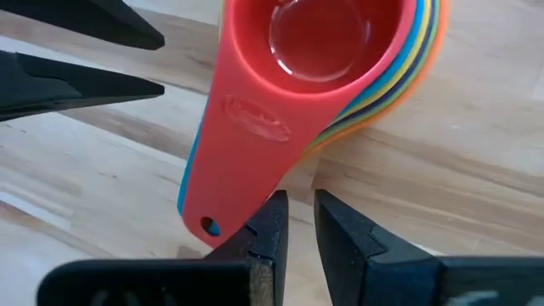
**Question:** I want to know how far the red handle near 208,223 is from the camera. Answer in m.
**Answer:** Roughly 0.121 meters.

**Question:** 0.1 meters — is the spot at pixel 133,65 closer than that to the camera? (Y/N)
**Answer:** N

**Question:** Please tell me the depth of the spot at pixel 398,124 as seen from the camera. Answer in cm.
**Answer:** Looks like 15.1 centimeters.

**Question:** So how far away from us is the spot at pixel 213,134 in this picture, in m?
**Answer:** Approximately 0.104 meters.

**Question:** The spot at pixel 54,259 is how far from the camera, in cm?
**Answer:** Roughly 22.4 centimeters.

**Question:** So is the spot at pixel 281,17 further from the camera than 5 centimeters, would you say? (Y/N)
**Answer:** Y

